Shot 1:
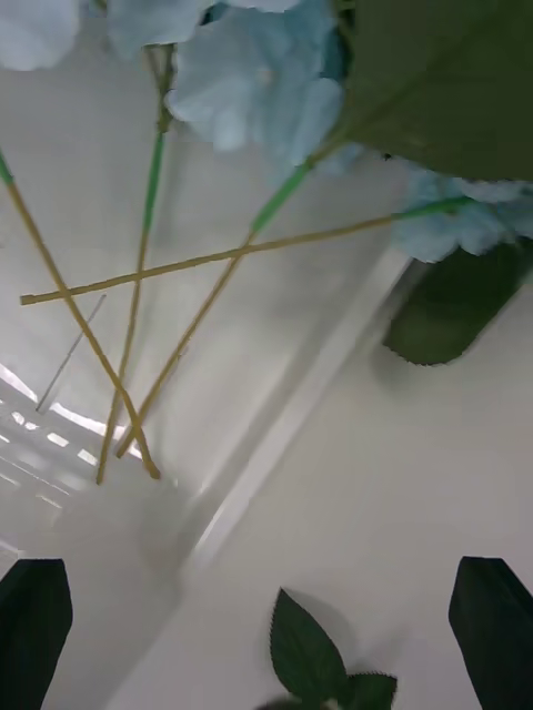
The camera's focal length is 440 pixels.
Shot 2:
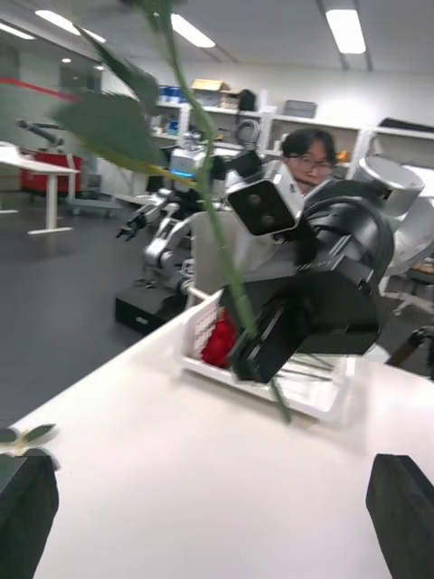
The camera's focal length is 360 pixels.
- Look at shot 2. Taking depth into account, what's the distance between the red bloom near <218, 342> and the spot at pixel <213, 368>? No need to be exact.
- About 6 cm, straight-line.
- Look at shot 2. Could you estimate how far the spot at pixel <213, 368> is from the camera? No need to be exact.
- Estimated at 74 cm.
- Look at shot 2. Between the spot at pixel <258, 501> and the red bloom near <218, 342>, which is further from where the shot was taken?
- The red bloom near <218, 342> is deeper.
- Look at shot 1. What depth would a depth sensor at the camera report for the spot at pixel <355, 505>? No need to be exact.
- Somewhere near 27 cm.
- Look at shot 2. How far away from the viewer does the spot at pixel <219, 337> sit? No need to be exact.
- Maybe 81 cm.
